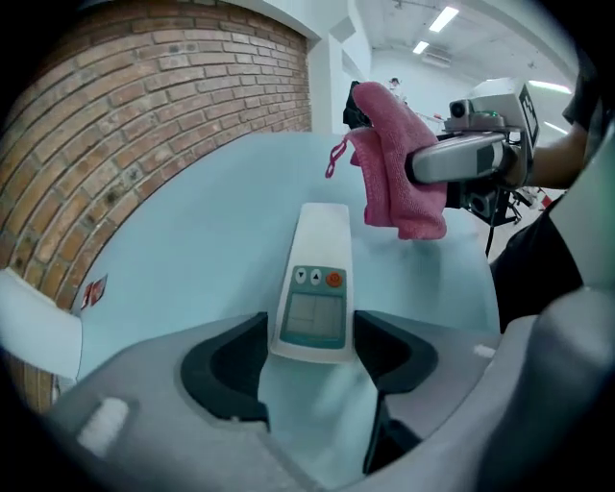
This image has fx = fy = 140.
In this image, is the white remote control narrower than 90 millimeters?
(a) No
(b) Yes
(b)

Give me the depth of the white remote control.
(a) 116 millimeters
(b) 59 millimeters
(a)

